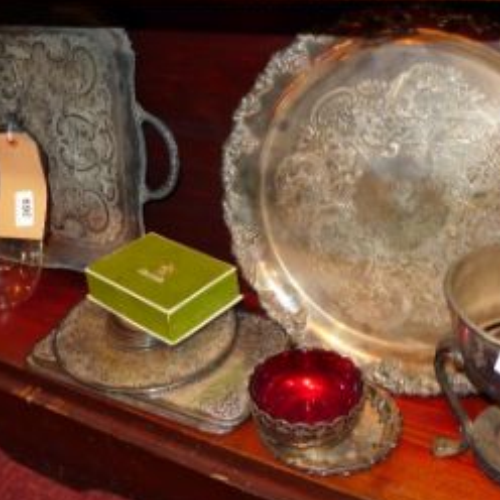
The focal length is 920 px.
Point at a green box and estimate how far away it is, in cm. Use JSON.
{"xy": [164, 287], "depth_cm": 81.7}
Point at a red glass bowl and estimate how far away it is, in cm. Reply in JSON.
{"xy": [305, 398], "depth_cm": 76.5}
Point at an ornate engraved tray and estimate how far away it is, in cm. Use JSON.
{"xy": [402, 182], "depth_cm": 74.4}
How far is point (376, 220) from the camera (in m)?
0.77
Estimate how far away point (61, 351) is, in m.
0.86
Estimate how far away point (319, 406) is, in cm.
75.5
